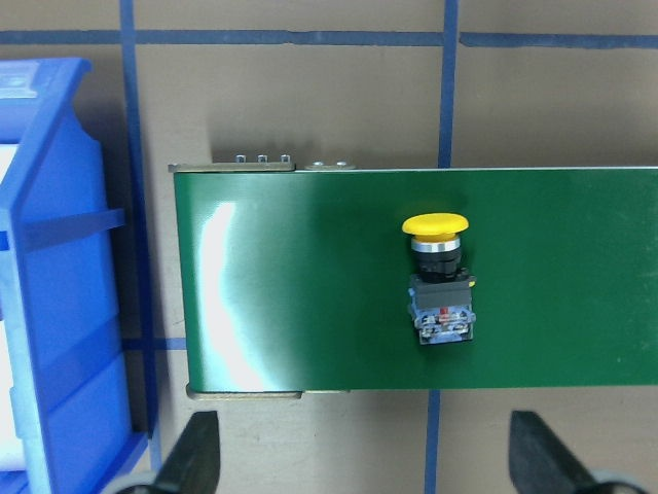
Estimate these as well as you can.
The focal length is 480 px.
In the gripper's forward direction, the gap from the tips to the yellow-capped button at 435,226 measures 0.147 m.
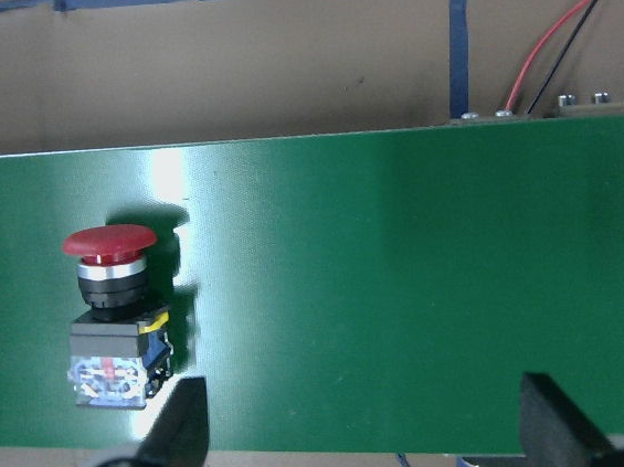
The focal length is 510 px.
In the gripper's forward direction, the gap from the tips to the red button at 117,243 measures 0.069 m.
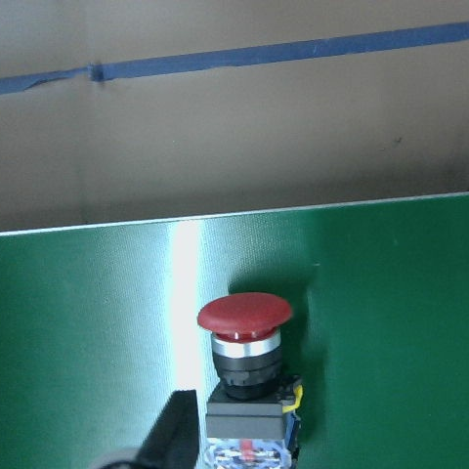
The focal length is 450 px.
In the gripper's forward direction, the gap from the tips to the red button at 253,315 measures 0.027 m.
